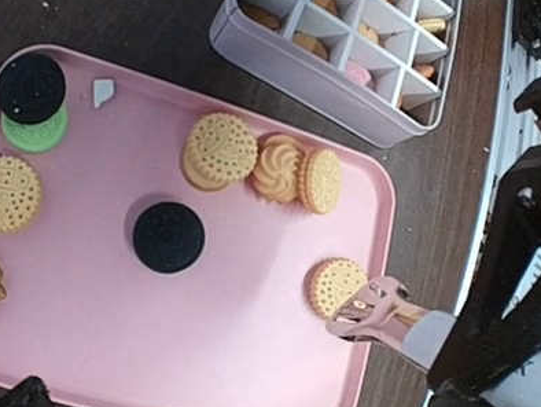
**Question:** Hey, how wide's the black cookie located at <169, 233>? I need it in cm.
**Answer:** About 4.5 cm.

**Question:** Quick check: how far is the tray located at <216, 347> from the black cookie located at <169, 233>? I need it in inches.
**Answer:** About 3.3 in.

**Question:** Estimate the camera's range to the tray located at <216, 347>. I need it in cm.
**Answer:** About 29.5 cm.

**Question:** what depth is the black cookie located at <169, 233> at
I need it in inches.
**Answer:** About 11.4 in.

